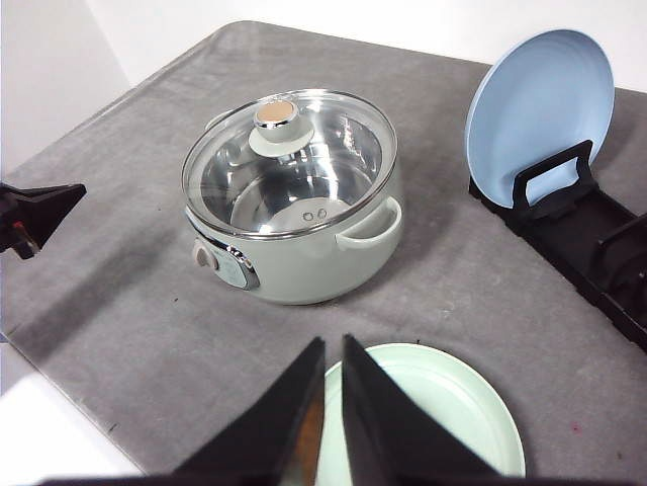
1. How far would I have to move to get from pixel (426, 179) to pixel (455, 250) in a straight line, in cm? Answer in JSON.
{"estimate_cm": 13.0}
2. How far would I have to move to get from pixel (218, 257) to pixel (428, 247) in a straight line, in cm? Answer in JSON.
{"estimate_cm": 25.1}
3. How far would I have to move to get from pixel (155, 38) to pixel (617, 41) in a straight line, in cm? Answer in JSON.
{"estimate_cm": 117.9}
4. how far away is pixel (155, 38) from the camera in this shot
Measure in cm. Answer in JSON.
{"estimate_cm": 133.1}
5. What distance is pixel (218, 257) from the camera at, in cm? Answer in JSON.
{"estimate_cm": 48.1}
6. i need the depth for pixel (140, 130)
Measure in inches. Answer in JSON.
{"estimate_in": 32.7}
